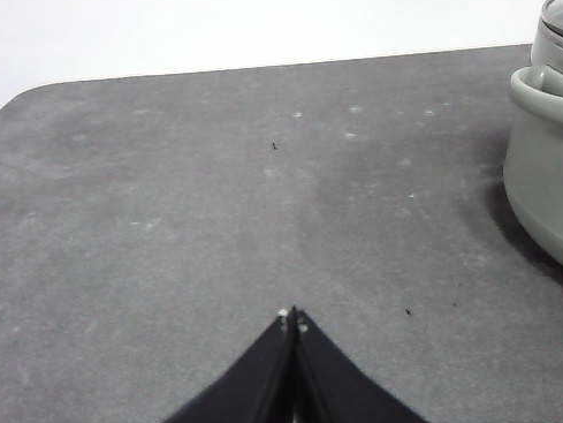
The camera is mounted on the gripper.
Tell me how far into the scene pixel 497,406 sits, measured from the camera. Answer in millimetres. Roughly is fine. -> 242
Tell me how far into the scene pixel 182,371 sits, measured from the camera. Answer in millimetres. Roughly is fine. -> 277
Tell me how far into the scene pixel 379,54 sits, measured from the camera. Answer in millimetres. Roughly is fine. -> 762
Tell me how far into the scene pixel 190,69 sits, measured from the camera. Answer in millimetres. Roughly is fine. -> 762
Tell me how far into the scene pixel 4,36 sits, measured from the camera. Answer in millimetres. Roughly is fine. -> 732
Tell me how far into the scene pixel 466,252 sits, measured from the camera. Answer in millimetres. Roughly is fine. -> 344
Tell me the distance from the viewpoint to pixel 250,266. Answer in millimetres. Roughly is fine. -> 351
